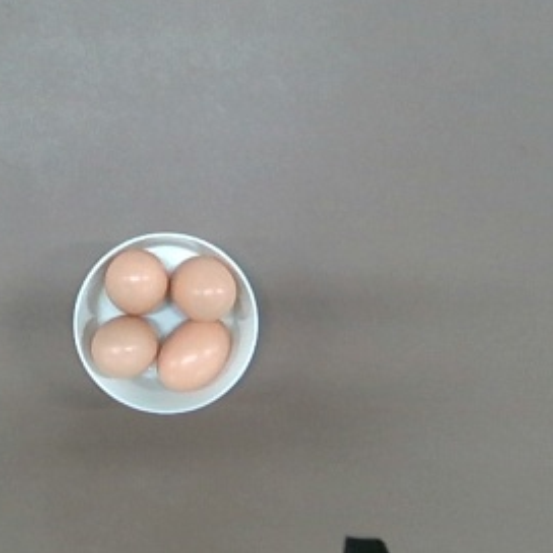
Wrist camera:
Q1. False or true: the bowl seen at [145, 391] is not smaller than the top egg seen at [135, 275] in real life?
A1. true

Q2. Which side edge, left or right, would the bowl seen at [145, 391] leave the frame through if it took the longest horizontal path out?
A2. right

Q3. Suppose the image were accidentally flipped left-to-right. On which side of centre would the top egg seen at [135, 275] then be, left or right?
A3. right

